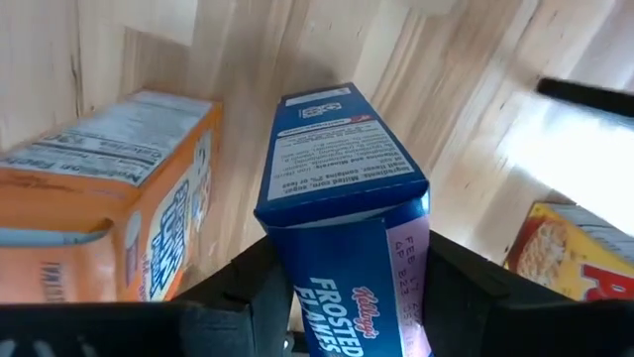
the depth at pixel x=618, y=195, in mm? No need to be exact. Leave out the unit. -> 256
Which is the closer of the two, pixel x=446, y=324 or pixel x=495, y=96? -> pixel x=446, y=324
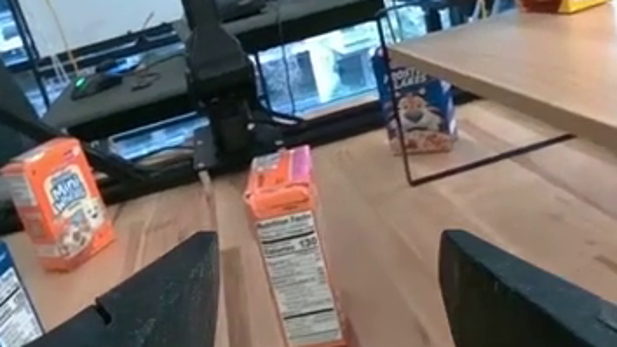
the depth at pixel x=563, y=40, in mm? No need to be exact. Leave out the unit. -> 401
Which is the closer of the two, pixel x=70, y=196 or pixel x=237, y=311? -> pixel x=237, y=311
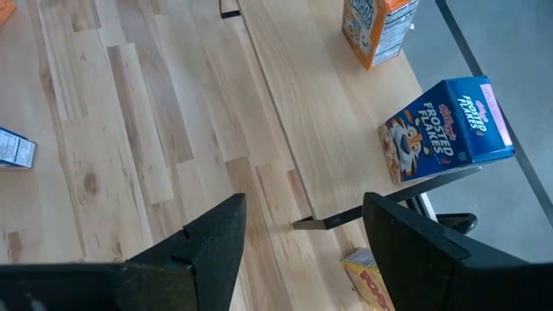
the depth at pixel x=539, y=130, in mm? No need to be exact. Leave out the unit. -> 1659
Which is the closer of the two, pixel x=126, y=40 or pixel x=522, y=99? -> pixel x=126, y=40
